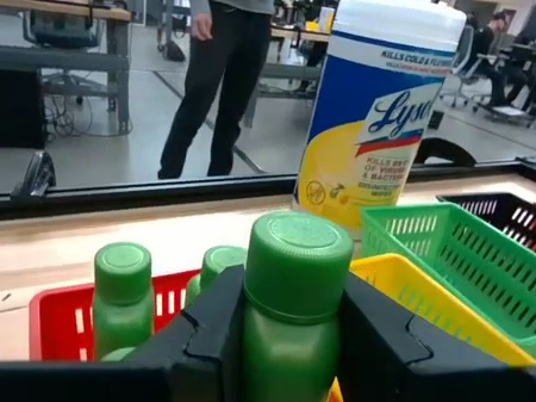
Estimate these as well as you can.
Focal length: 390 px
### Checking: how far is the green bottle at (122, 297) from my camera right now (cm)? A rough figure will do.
15 centimetres.

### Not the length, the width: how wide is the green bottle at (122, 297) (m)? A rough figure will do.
0.02 metres.

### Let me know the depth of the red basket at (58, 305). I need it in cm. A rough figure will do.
19 centimetres.

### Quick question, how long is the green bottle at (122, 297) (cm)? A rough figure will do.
4 centimetres.

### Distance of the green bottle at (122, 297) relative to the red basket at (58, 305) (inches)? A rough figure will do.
3 inches.

